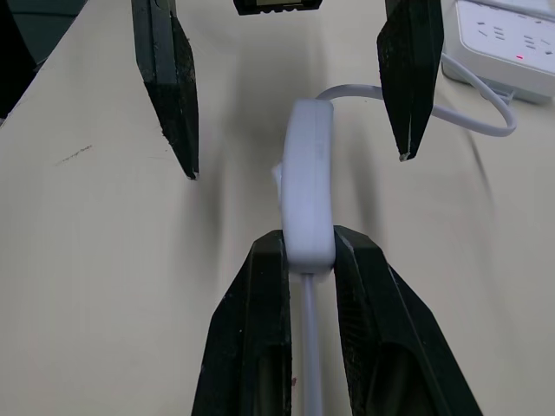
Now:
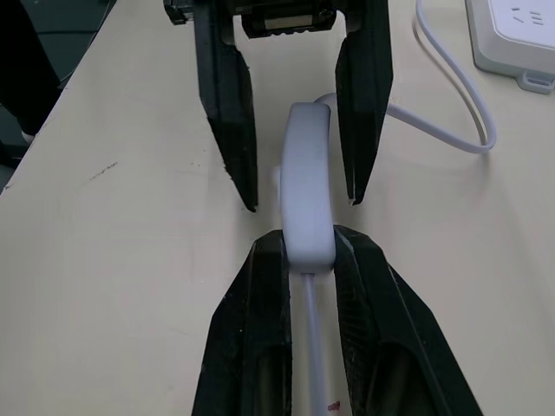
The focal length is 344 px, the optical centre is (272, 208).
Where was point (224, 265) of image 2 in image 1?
[192, 250]
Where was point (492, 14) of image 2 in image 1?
[459, 26]
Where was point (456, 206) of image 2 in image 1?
[416, 203]
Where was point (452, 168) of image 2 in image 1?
[414, 168]
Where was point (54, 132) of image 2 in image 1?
[26, 113]
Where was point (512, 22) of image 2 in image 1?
[477, 35]
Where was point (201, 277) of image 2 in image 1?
[169, 261]
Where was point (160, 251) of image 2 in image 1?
[130, 234]
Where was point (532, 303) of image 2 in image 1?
[478, 295]
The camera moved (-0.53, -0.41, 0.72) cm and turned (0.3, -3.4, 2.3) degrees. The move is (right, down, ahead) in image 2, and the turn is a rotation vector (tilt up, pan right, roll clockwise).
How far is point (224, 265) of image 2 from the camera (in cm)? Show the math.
Same point in image 1: (192, 250)
Lens distortion: small
Without the rotation = (192, 250) rotated by (-0.3, 3.4, -2.3) degrees = (215, 254)
Shift in y = 254 - 265 = -11 px
Pixels from centre = 254 - 208 = 46 px
Depth = (focal length × move down - pixels from centre × move ahead) / shift = (344 × (-0.41) - 46 × 0.72) / (-11) = (-141.04 - 33.12) / (-11) = -174.16 / (-11) = 15.8 cm
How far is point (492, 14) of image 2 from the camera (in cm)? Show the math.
Same point in image 1: (459, 26)
Lens distortion: small
Without the rotation = (459, 26) rotated by (-0.3, 3.4, -2.3) degrees = (478, 14)
Shift in x = 478 - 492 = -14 px
Pixels from centre = 478 - 272 = 206 px
Depth = (focal length × move right - pixels from centre × move ahead) / shift = (344 × (-0.53) - 206 × 0.72) / (-14) = (-182.32 - 148.32) / (-14) = -330.64 / (-14) = 23.6 cm
